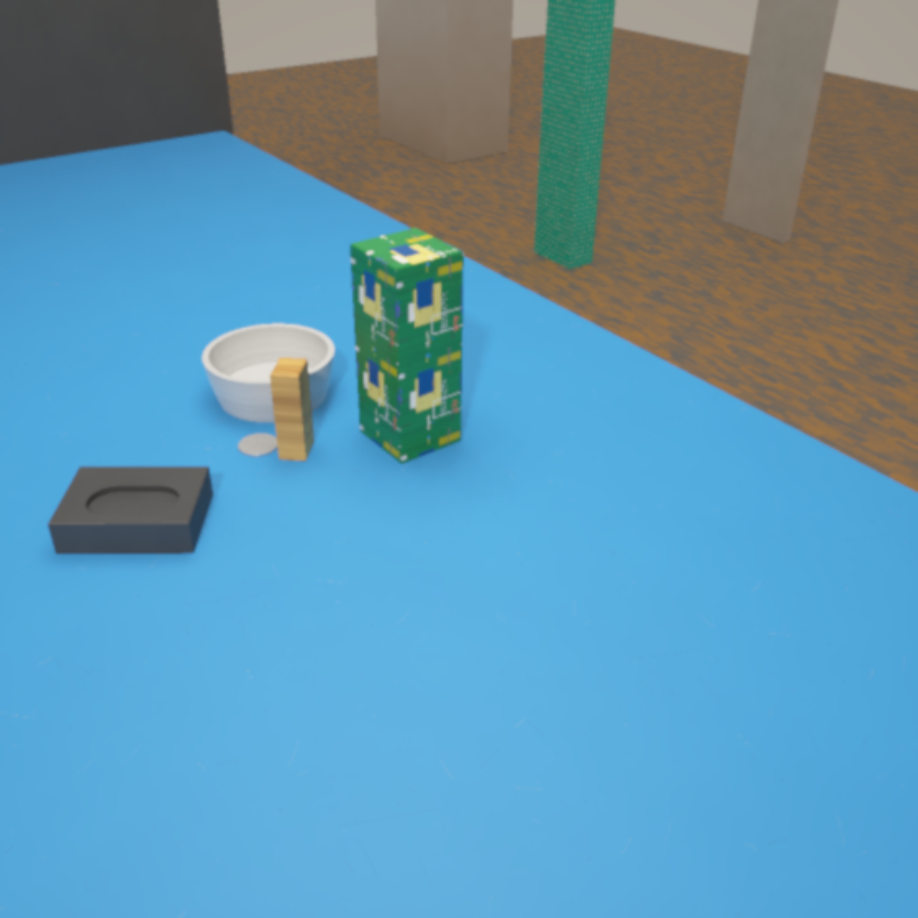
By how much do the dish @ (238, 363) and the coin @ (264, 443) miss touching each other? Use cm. approx. 1.5 cm
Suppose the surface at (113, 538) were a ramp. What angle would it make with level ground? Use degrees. approx. 90 degrees
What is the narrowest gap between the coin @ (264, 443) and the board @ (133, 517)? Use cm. approx. 4.2 cm
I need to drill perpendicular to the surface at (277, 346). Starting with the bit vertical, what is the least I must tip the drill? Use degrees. approx. 78 degrees
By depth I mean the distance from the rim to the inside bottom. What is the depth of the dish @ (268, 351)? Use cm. approx. 2.5 cm
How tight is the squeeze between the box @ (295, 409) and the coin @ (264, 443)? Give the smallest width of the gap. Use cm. approx. 0.4 cm
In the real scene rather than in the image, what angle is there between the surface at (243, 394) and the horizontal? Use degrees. approx. 80 degrees
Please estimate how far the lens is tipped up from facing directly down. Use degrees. approx. 57 degrees
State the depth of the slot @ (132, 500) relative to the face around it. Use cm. approx. 0.4 cm
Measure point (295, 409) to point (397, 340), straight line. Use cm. approx. 7.4 cm
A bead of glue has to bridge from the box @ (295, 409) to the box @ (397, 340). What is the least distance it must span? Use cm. approx. 2.9 cm
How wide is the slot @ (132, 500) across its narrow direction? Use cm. approx. 2.6 cm
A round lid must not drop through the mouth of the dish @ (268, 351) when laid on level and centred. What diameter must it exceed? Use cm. approx. 7.6 cm
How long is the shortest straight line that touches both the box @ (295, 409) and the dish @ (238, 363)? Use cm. approx. 1.8 cm
